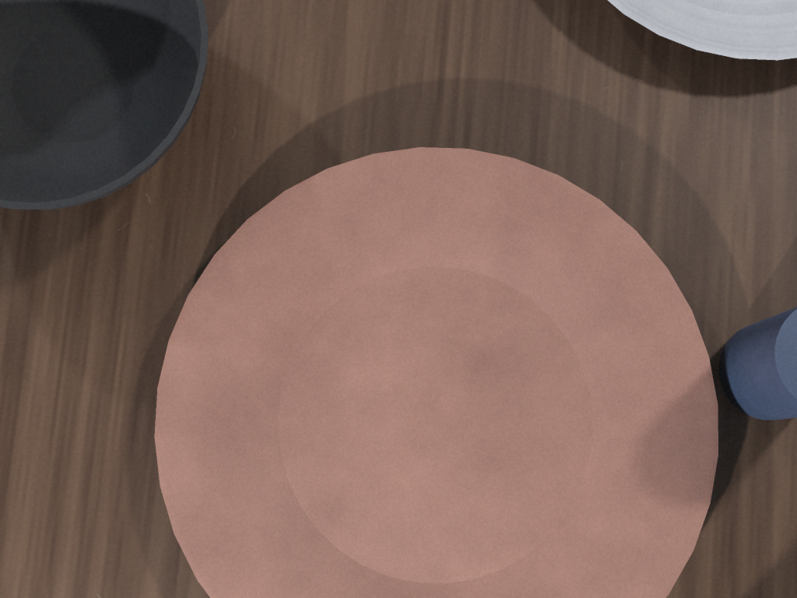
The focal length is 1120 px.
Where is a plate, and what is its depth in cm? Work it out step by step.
Position in the image: (437, 393)
Edge pixels: (161, 372), (711, 372)
Size in pixels = 711 − 161 = 550 px
Actual size ≈ 24.0 cm
Depth = focal length × actual size ÷ size in pixels = 1120 × 24.0 ÷ 550 = 48.9 cm
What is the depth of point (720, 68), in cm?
52.7
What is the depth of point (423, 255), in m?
0.509
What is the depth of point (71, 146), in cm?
51.8
